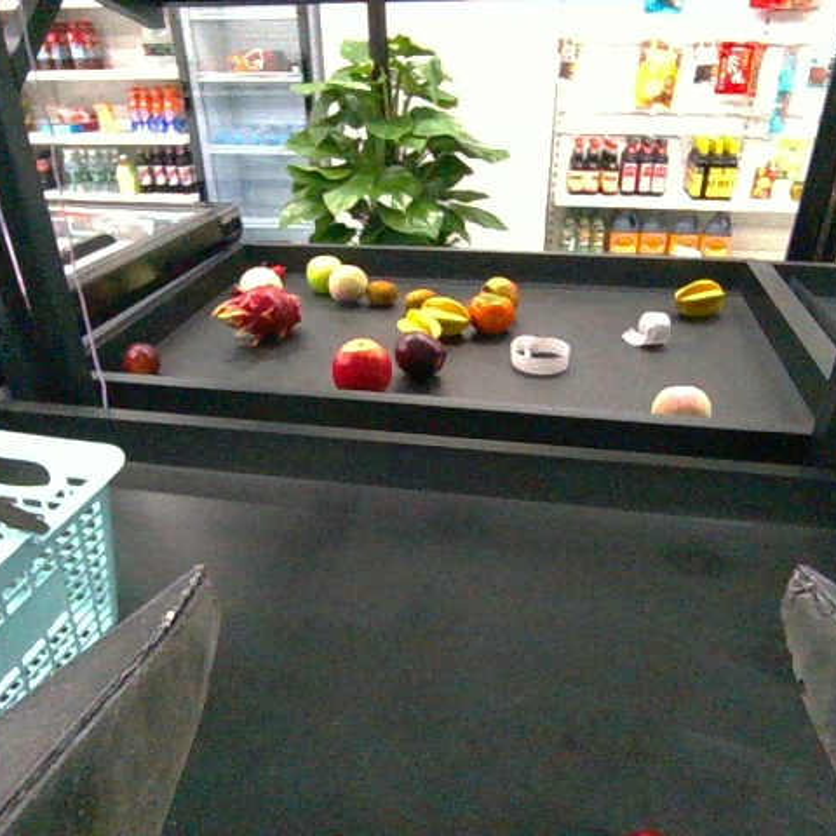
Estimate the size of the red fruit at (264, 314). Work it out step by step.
Actual size ~ 13.3 cm
Edges: (231, 325), (299, 303)
Size in the image = sqrt((299 - 231)**2 + (325 - 303)**2) = 71 px
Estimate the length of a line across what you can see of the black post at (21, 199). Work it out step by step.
Actual size ~ 5.1 cm
Edges: (0, 206), (42, 194)
Size in the image = sqrt((42 - 0)**2 + (206 - 194)**2) = 44 px
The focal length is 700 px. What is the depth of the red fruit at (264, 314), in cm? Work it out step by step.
Distance from the camera = focal length * actual size / size in the image = 700 * 13.3 / 71 = 131.1 cm
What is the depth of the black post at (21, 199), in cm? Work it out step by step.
Distance from the camera = focal length * actual size / size in the image = 700 * 5.1 / 44 = 81.1 cm
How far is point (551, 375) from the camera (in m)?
1.14
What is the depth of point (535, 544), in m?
0.78
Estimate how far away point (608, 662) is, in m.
0.63
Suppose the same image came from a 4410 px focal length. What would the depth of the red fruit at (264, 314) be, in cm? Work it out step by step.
Distance from the camera = focal length * actual size / size in the image = 4410 * 13.3 / 71 = 826.1 cm
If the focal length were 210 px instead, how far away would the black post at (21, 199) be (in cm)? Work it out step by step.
Distance from the camera = focal length * actual size / size in the image = 210 * 5.1 / 44 = 24.3 cm
